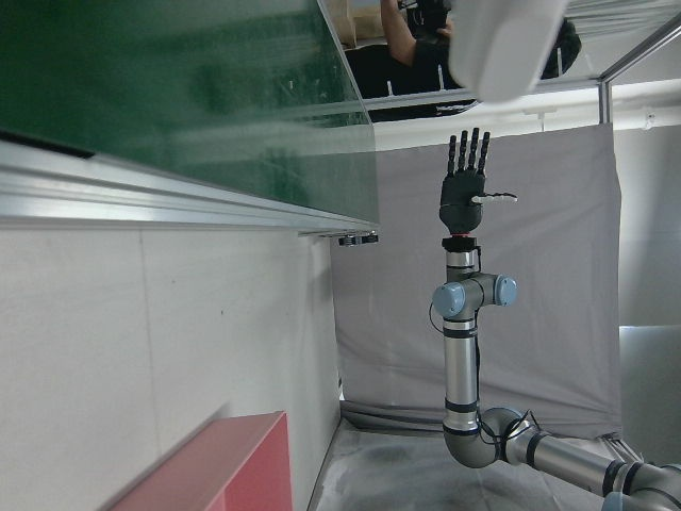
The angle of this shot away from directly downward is 81 degrees.
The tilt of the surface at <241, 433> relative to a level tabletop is 87 degrees.
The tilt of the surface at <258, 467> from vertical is 0 degrees.
